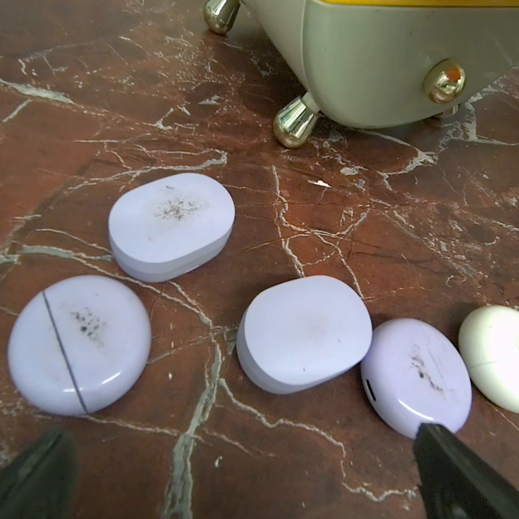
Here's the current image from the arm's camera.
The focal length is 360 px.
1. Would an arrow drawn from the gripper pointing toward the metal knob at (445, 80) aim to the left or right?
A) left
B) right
B)
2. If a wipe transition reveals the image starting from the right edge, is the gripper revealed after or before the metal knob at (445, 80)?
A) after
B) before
A)
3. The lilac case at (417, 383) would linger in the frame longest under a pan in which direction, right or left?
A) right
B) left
A)
